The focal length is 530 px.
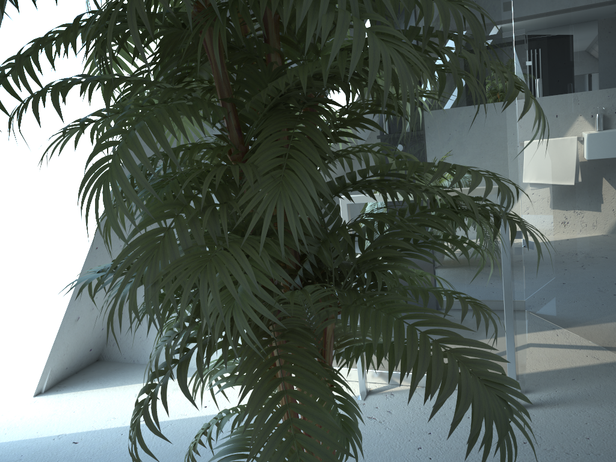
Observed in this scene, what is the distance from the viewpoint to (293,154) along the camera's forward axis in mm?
815

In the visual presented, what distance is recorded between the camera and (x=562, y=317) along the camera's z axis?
2.73 metres

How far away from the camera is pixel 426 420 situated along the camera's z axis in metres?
2.04

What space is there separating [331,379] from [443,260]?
1350 mm

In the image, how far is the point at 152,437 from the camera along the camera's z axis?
2.14 m

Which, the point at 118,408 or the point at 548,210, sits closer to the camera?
the point at 118,408

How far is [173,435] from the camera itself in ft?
7.02

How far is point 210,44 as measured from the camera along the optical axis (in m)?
0.92

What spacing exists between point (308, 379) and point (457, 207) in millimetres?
454

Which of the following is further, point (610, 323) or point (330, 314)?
point (610, 323)

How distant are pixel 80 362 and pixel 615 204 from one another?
273 cm

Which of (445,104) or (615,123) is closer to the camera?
(445,104)

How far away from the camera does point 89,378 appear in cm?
281

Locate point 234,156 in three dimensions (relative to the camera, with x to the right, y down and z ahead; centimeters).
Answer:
(-13, -14, 96)

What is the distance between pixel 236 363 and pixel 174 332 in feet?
1.04

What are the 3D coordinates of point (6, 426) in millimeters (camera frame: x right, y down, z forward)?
(-1338, 870, 2372)

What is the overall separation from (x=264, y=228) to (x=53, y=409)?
2.24m

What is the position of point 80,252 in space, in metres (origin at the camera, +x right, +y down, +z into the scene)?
(-0.99, 0.09, 2.32)

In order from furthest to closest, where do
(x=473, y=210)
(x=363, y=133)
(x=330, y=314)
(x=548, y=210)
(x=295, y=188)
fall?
1. (x=548, y=210)
2. (x=363, y=133)
3. (x=473, y=210)
4. (x=330, y=314)
5. (x=295, y=188)

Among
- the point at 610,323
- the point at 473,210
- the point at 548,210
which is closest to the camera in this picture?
the point at 473,210

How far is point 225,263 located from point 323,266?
374mm

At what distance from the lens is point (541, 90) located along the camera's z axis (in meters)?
2.64

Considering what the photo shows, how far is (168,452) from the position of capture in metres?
2.02
